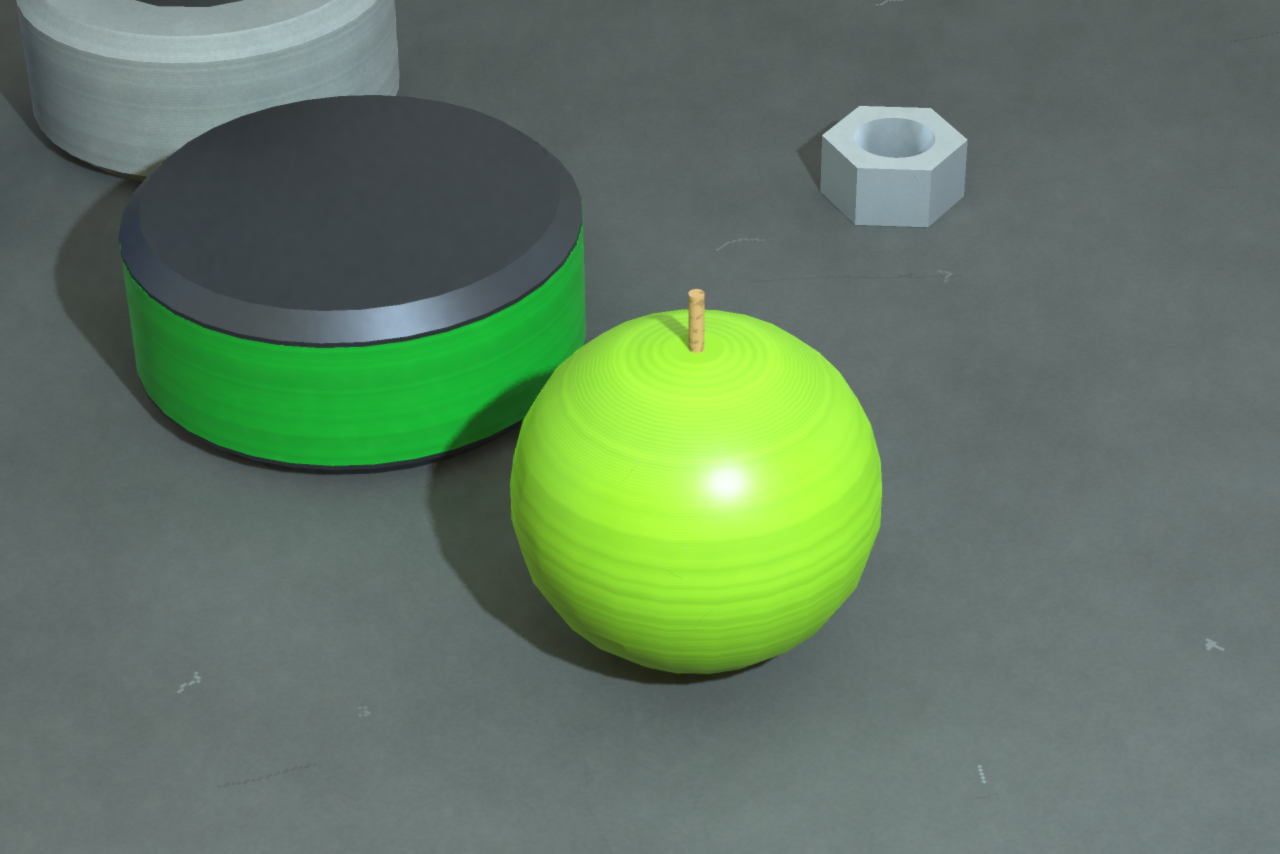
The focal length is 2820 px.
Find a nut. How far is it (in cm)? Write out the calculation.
Pixel: (893, 166)
Edges: (821, 164), (965, 169)
Span in pixels = sqrt((965 - 821)^2 + (169 - 164)^2) = 144 px
Physical span ≈ 2.9 cm
Distance = focal length * physical span / span in pixels = 2820 * 2.9 / 144 = 56.8 cm
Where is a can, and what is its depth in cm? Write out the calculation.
Pixel: (354, 282)
Edges: (127, 294), (584, 275)
Span in pixels = sqrt((584 - 127)^2 + (294 - 275)^2) = 457 px
Physical span ≈ 8.2 cm
Distance = focal length * physical span / span in pixels = 2820 * 8.2 / 457 = 50.6 cm
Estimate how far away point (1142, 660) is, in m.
0.462
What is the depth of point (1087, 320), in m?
0.544
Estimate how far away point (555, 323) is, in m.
0.510
